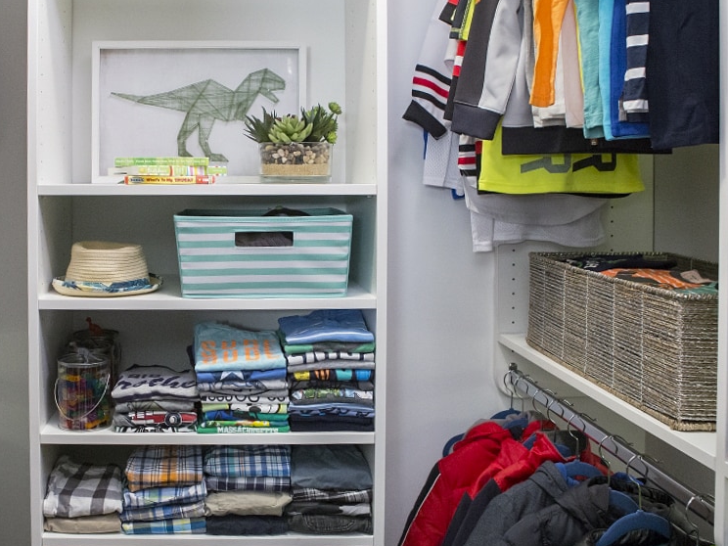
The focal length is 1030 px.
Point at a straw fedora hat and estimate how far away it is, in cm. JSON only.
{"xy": [106, 270], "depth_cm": 209.4}
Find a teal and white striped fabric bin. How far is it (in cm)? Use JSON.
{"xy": [262, 252], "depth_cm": 207.5}
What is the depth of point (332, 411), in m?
2.089
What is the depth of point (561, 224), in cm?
234.8
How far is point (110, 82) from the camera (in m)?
2.395
